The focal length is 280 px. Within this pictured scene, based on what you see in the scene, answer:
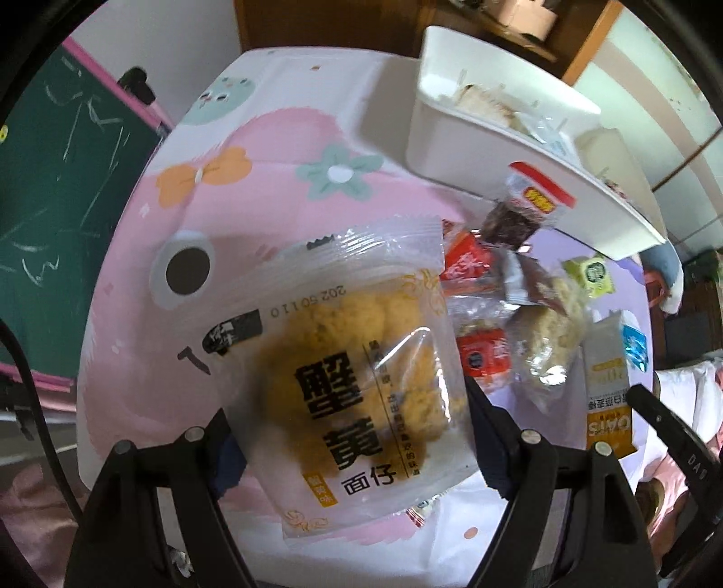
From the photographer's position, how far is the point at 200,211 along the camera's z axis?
0.197m

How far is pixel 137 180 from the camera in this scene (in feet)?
0.656

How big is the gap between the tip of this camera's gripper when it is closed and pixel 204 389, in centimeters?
11.3

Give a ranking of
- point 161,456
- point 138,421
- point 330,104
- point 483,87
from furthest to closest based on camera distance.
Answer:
point 483,87 → point 330,104 → point 138,421 → point 161,456

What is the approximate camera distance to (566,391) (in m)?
0.182

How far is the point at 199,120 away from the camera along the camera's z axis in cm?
22.8

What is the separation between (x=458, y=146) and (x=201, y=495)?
0.230m

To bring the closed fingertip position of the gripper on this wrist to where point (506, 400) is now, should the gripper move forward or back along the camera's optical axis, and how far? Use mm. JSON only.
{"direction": "forward", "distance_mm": 47}

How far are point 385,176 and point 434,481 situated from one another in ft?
0.726

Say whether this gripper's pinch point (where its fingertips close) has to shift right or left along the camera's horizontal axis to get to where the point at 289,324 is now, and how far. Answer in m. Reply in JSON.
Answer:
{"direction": "left", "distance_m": 0.019}

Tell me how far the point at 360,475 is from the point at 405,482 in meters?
0.016

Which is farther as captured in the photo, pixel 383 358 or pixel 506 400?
pixel 506 400

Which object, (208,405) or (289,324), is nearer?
(289,324)

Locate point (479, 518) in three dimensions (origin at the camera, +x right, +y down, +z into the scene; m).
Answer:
(0.092, 0.162, 0.152)

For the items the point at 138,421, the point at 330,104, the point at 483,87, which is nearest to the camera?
the point at 138,421

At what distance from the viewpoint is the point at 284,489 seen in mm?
74

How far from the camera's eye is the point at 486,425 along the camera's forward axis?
0.077 metres

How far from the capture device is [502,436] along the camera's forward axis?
70 millimetres

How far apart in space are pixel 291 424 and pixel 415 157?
206 mm

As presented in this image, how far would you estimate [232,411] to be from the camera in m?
0.075

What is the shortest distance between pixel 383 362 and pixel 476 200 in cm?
20.8

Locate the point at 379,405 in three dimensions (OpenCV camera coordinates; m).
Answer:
(0.006, 0.028, 0.077)

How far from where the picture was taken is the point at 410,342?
7.7 cm

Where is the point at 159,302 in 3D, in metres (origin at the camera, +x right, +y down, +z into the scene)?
(-0.155, -0.003, 0.175)

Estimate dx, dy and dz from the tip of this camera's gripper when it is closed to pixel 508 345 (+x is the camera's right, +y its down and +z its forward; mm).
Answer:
(93, -11, 25)

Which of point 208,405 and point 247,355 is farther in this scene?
point 208,405

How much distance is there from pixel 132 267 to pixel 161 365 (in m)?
0.093
